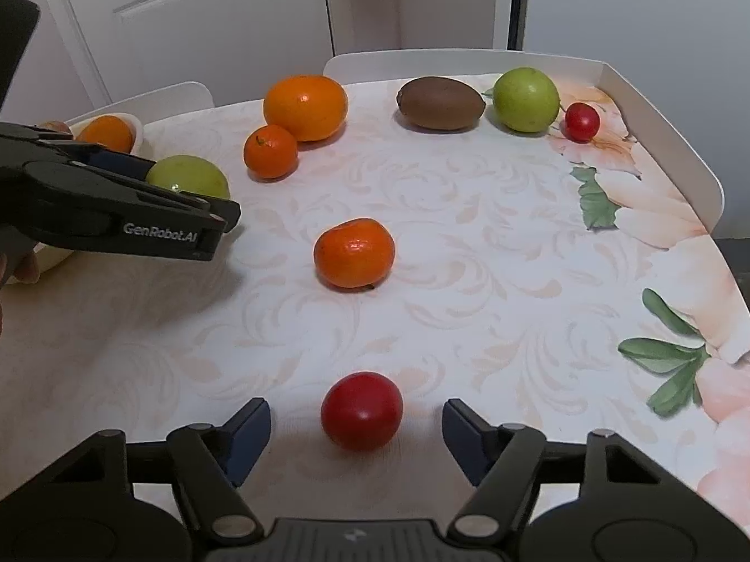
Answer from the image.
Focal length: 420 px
Input: With fingers that open to 7cm, is the red fruit at (361, 412) too wide for the gripper to close around it?
Output: no
Input: When the red fruit at (361, 412) is moved to the kiwi at (435, 104), is the motion up or down in the image?
Output: up
Input: The kiwi at (435, 104) is the target. Does the red fruit at (361, 412) need to go farther from the camera or closer to it to reach it? Answer with one word.
Output: farther
